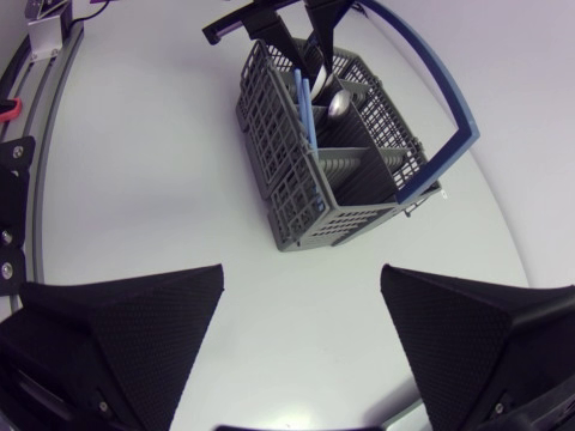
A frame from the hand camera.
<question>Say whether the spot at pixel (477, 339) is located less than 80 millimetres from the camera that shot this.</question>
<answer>Yes</answer>
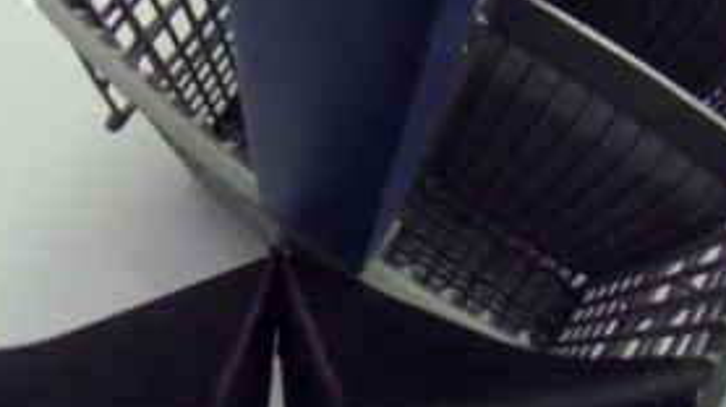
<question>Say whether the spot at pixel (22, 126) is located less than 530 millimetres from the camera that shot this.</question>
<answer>Yes</answer>
